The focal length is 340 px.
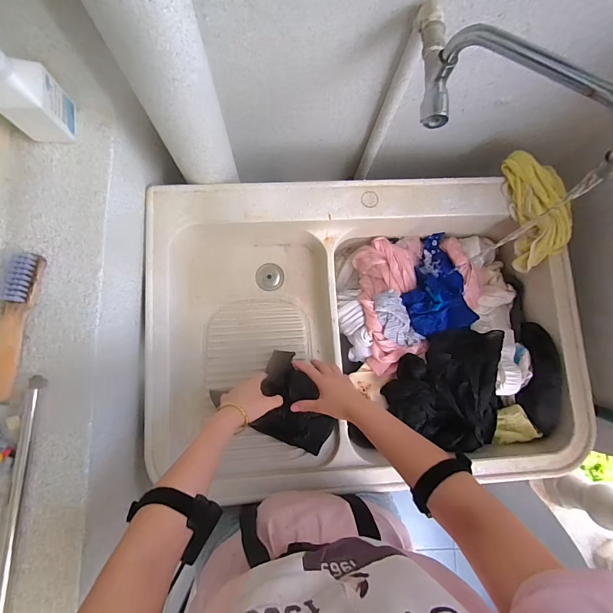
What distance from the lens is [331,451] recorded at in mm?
641

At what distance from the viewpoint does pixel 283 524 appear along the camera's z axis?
0.44 meters

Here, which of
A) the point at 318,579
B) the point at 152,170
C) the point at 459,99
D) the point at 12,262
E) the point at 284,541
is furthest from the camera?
the point at 152,170

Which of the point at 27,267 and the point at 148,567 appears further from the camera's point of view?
the point at 27,267

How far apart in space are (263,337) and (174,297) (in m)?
0.20

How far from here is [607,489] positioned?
75.5cm

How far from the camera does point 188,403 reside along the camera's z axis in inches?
25.65

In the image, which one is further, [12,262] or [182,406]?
[182,406]

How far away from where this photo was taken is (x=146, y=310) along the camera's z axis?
64.2 centimetres

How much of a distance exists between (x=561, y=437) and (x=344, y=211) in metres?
0.61

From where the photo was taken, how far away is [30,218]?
506mm

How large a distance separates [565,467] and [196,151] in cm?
87.5

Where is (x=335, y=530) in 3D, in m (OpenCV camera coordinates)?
(0.037, 0.286, 0.435)

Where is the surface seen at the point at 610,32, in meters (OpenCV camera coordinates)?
(0.440, -0.396, 0.493)

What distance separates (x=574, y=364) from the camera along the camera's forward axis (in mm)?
661

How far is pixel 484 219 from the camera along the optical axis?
729 millimetres

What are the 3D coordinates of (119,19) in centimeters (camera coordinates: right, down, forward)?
(-18.7, -28.8, 34.2)

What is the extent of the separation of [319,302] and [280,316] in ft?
0.30

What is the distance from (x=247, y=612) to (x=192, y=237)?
642 millimetres

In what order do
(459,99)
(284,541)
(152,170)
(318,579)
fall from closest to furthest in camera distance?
1. (318,579)
2. (284,541)
3. (459,99)
4. (152,170)

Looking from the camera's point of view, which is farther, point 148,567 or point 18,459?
point 18,459

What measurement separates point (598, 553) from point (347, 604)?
1.06 meters

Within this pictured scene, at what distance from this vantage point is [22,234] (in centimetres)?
50.0
